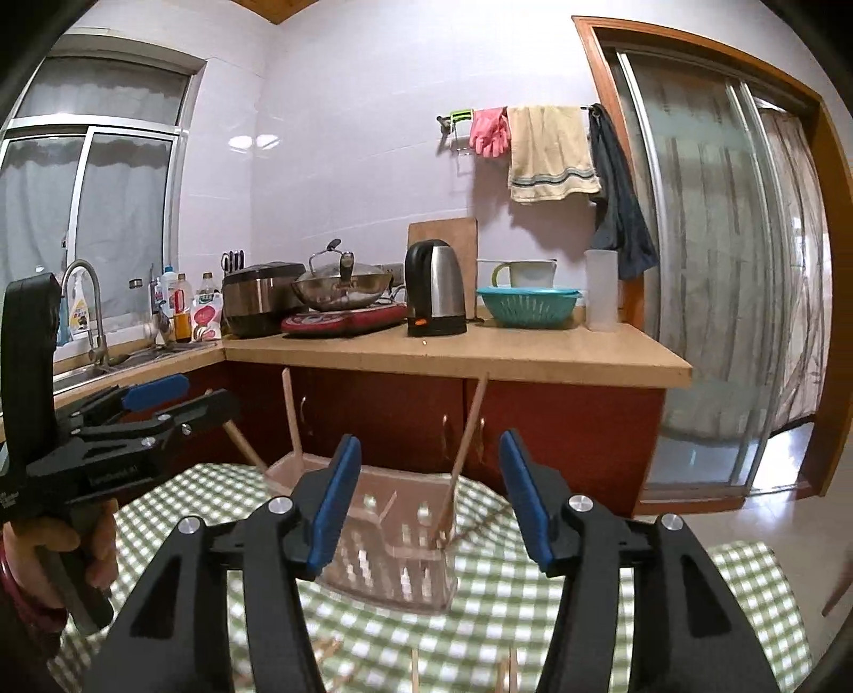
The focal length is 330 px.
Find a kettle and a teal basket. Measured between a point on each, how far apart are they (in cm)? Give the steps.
Kettle: pixel (433, 275), depth ≈ 72.8 cm
Teal basket: pixel (513, 306), depth ≈ 80.4 cm
Gap across the image ≈ 21.2 cm
Depth gap = 80.4 - 72.8 = 7.6 cm
Total distance = sqrt(gap across the image^2 + depth gap^2) = sqrt(21.2^2 + 7.6^2) = 22.5 cm
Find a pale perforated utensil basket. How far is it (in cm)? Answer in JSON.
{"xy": [386, 564], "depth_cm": 24.3}
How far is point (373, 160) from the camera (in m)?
1.125
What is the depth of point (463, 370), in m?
0.564
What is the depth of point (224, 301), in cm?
95.2
